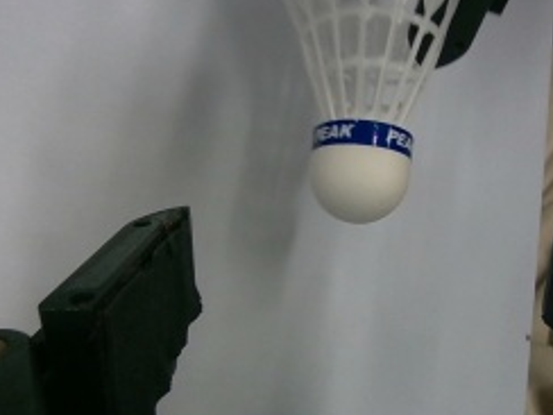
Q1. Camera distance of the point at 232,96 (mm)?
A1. about 222 mm

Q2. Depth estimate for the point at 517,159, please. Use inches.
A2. about 8.5 in

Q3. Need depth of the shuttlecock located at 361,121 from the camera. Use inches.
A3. about 4.8 in

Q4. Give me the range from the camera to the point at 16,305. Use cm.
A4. about 20.3 cm

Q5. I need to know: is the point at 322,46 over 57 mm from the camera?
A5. yep

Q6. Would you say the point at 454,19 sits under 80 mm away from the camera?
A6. nope

